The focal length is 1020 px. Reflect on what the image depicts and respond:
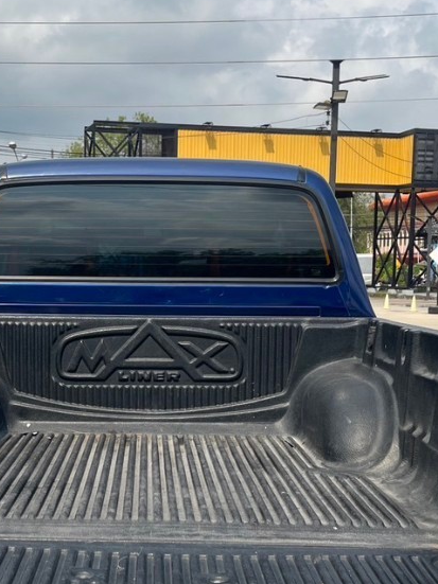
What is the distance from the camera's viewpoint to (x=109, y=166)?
492 centimetres

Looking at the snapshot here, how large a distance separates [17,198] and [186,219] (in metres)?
0.79

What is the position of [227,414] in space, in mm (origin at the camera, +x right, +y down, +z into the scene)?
(36, 530, 4357)

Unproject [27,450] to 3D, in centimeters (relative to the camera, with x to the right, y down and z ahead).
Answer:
(-74, 61, 385)

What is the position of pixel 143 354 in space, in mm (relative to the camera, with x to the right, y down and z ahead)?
(-323, 269, 4336)

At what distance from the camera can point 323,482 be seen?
3471 millimetres

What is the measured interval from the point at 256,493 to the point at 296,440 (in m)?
0.85

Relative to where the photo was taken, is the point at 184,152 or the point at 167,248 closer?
the point at 167,248

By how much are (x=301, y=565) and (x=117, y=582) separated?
0.50m

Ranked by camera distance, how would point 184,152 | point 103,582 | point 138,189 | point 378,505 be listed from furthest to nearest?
1. point 184,152
2. point 138,189
3. point 378,505
4. point 103,582

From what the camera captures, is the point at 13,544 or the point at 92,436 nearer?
the point at 13,544

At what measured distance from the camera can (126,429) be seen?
13.9 ft

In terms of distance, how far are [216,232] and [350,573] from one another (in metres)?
2.46

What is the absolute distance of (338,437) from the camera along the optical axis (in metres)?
3.85

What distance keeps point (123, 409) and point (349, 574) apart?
1940mm

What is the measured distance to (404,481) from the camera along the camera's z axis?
3385 millimetres

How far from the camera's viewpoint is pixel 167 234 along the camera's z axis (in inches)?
188

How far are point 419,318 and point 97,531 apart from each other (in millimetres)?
24684

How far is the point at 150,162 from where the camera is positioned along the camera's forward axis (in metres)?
5.02

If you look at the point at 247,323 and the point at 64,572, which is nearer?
the point at 64,572

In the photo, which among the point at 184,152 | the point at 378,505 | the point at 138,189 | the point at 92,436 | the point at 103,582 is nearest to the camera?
the point at 103,582

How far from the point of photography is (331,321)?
436cm

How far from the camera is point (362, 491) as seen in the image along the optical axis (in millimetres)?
3350
